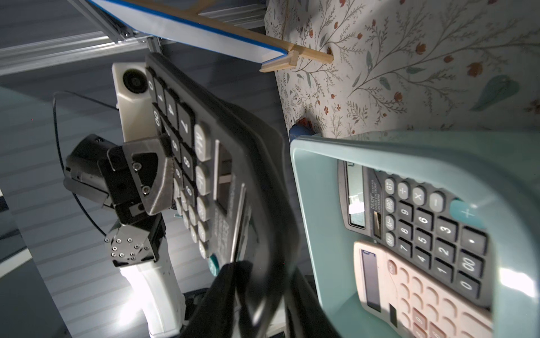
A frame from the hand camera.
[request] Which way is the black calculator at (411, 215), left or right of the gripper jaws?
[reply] Right
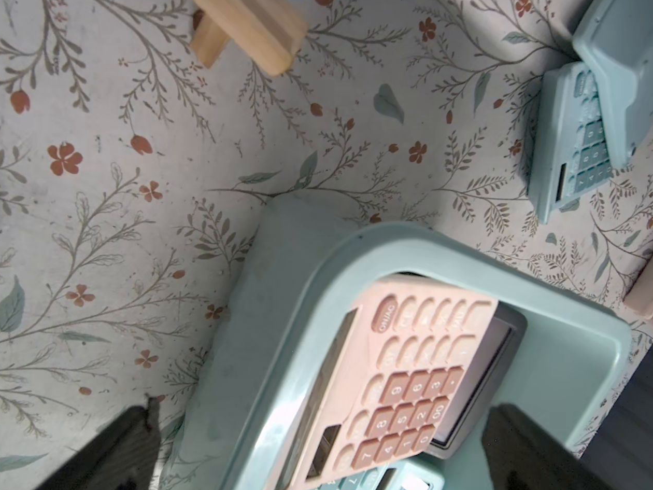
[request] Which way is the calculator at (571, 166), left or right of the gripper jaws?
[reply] Right
